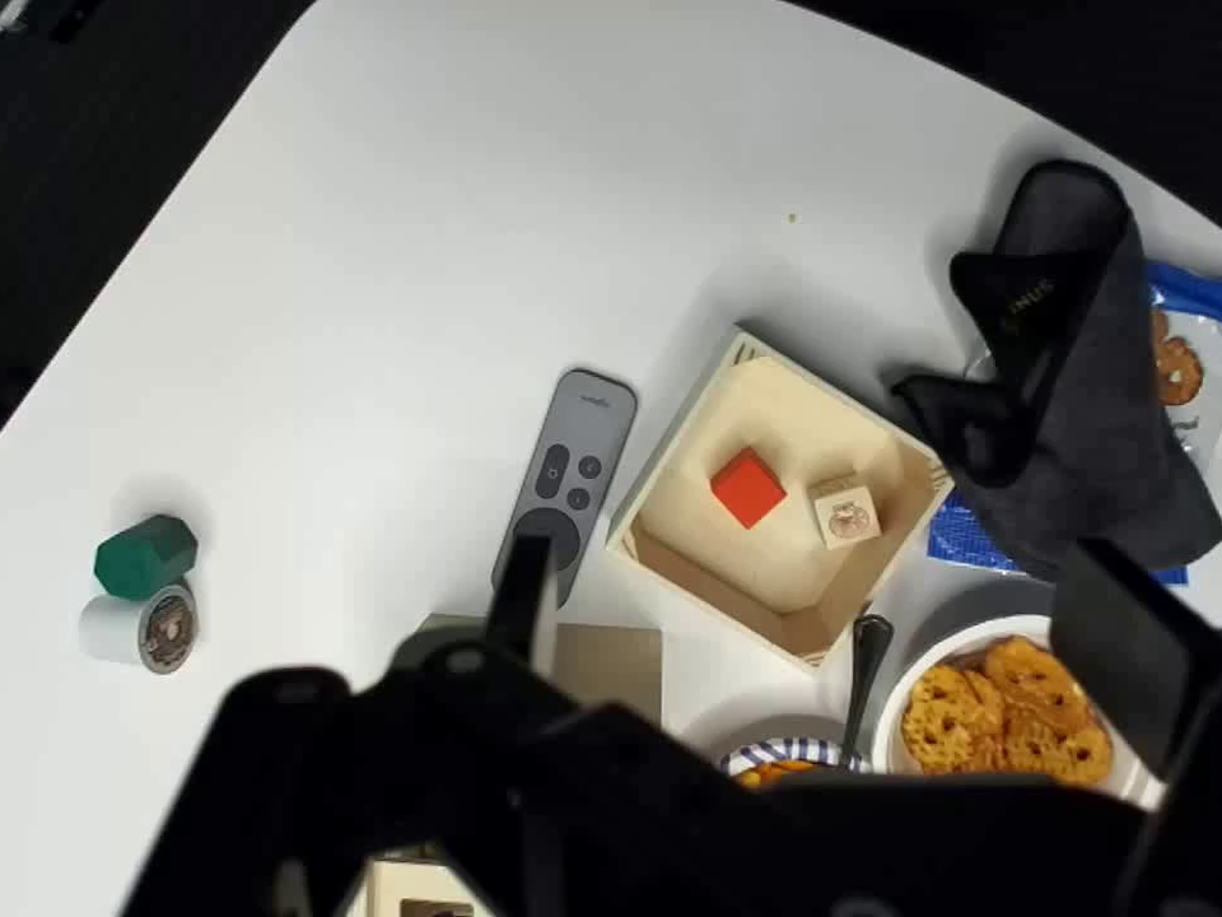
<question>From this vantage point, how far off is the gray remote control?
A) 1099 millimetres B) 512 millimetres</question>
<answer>B</answer>
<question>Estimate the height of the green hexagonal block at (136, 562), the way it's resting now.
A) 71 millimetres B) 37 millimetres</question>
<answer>B</answer>
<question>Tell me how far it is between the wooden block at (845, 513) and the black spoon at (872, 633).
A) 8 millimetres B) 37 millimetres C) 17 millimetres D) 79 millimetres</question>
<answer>D</answer>
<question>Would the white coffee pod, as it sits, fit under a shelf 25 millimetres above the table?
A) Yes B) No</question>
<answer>B</answer>
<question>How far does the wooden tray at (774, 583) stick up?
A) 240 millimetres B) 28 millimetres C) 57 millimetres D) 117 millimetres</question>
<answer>B</answer>
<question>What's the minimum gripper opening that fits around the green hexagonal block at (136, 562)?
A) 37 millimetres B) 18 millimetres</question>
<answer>A</answer>
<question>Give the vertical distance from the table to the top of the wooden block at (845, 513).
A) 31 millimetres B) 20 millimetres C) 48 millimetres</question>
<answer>A</answer>
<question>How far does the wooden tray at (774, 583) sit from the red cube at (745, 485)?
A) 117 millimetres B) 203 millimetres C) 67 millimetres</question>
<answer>C</answer>
